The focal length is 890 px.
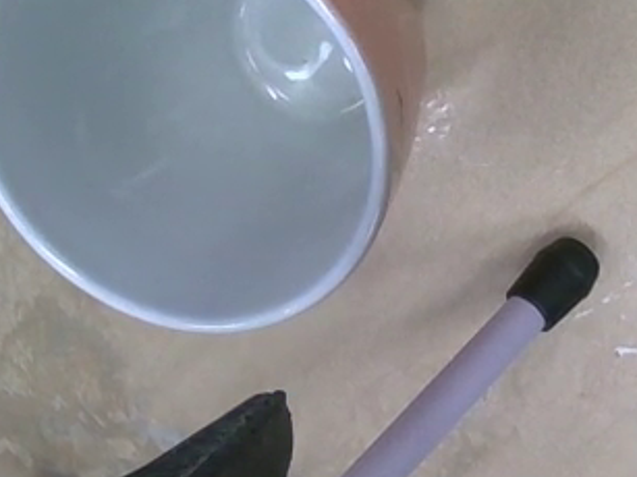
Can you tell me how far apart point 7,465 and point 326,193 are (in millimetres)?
215

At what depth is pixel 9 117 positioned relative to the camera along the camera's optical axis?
188 mm

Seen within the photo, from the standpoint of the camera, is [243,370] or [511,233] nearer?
[511,233]

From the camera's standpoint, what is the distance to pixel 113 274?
0.637ft

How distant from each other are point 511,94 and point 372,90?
0.107 m

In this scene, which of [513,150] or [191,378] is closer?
[513,150]

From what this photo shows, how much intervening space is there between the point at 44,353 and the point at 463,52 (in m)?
0.188

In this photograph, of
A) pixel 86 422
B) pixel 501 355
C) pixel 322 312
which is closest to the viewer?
pixel 501 355

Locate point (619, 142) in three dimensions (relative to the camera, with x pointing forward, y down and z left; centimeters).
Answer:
(24.9, -2.8, -8.7)

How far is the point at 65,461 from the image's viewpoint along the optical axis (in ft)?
1.190

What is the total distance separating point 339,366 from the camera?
1.015 ft

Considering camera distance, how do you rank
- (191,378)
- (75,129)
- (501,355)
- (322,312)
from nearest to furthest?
(75,129) → (501,355) → (322,312) → (191,378)

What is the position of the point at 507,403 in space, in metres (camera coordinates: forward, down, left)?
(0.297, 0.056, -0.064)

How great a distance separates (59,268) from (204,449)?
0.083 metres

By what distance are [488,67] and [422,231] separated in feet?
0.184

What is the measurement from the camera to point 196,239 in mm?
207

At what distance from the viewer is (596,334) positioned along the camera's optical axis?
276 mm

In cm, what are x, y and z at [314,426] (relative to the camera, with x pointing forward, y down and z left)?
(32.3, 6.7, 0.0)

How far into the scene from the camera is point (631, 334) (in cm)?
27.3

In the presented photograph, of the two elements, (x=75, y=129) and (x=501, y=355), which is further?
(x=501, y=355)

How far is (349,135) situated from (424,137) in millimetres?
22

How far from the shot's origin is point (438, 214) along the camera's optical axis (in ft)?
0.903

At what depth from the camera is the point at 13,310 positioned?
0.338 metres
